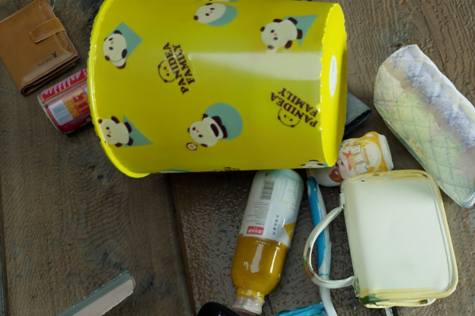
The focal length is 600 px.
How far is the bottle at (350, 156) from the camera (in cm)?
78.3
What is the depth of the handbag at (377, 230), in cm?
73.2
